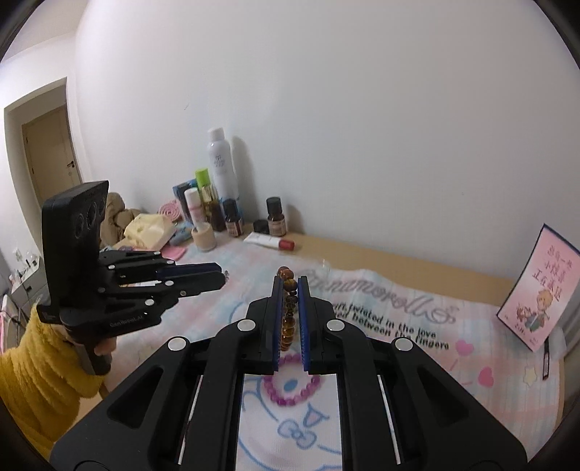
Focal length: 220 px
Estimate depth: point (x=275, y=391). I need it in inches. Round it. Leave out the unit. 8
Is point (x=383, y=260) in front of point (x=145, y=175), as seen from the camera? yes
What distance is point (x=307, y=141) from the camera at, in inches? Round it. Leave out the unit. 16
